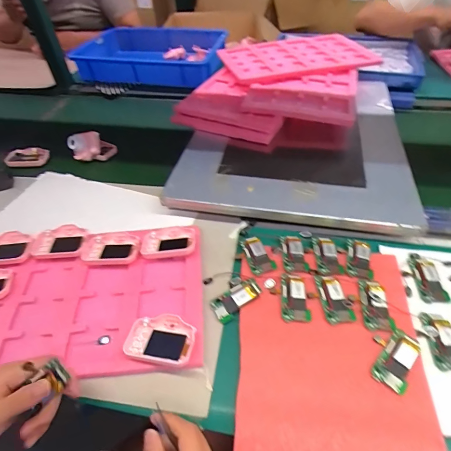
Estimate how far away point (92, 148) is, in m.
0.698
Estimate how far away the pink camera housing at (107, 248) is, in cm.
51.0
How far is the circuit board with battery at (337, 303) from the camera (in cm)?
43.6
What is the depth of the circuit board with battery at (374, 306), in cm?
42.9
